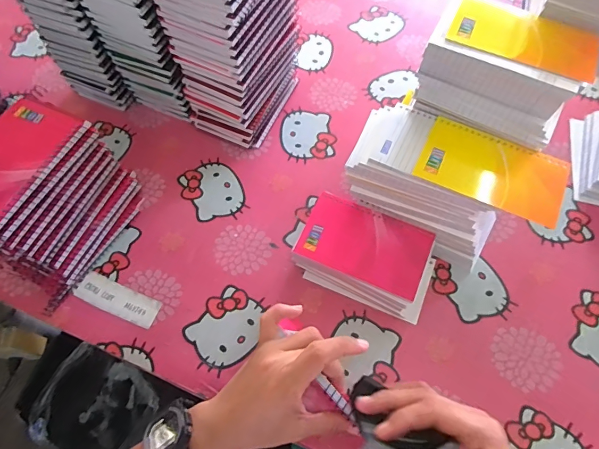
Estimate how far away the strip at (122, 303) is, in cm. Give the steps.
Edge pixels: (78, 283), (155, 318)
Actual size ≈ 9.3 cm
Size in the image = √((155 - 78)² + (318 - 283)²) = 85 px
Focal length ≈ 400 px
Depth = focal length · actual size / size in the image = 400 · 9.3 / 85 = 43.8 cm
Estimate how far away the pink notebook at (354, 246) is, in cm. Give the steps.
Edge pixels: (305, 225), (424, 268)
Actual size ≈ 13.4 cm
Size in the image = √((424 - 305)² + (268 - 225)²) = 127 px
Depth = focal length · actual size / size in the image = 400 · 13.4 / 127 = 42.2 cm
